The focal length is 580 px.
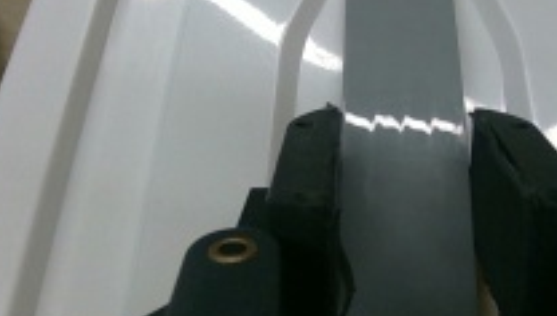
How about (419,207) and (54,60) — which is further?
(54,60)

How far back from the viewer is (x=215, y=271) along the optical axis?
6.8 centimetres

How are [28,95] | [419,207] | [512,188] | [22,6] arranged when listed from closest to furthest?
[512,188], [419,207], [28,95], [22,6]

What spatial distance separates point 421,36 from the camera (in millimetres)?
125

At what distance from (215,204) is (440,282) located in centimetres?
5.0

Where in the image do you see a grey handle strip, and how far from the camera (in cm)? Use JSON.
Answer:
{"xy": [400, 52], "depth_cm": 12.3}

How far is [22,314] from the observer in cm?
10.6

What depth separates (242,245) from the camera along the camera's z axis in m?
0.073

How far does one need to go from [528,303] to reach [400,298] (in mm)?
24

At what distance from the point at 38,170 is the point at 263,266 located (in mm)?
67

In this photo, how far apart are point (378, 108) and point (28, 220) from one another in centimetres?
6.8

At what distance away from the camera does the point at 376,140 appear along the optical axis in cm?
10.9

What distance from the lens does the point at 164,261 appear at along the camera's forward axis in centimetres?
11.6

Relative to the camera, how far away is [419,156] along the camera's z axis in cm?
10.6

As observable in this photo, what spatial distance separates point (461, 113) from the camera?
111mm

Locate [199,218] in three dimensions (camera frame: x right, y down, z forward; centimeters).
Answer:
(-1.5, 1.2, 12.1)

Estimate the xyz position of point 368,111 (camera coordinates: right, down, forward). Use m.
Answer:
(0.018, -0.009, 0.114)

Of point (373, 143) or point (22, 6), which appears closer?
point (373, 143)

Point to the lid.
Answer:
(178, 65)
